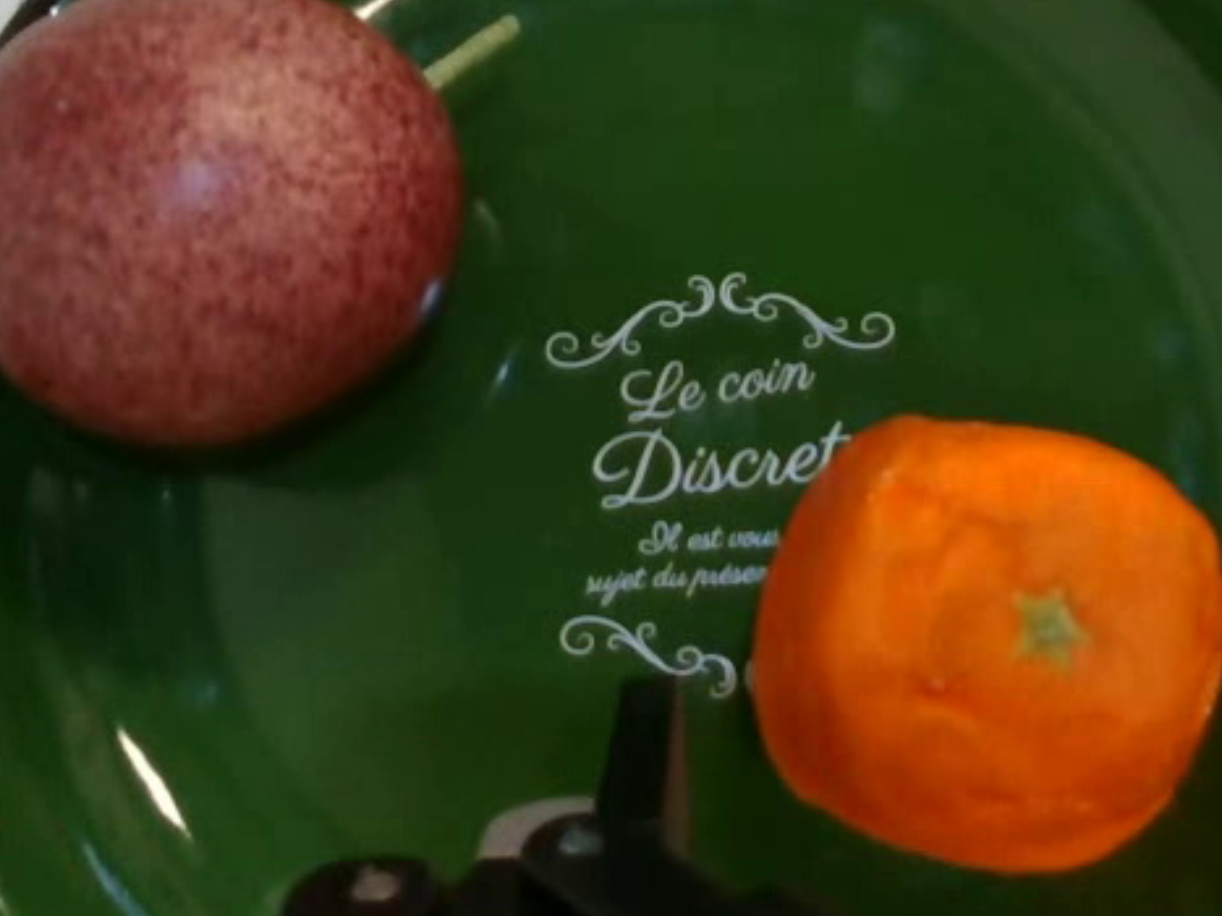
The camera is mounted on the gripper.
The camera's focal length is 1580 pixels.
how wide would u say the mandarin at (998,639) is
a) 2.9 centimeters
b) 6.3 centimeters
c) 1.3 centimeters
b
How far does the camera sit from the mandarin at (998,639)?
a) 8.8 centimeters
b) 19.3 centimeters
b
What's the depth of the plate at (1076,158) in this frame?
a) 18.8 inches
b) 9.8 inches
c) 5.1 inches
b
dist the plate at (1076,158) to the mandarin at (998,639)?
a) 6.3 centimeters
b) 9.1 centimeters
b
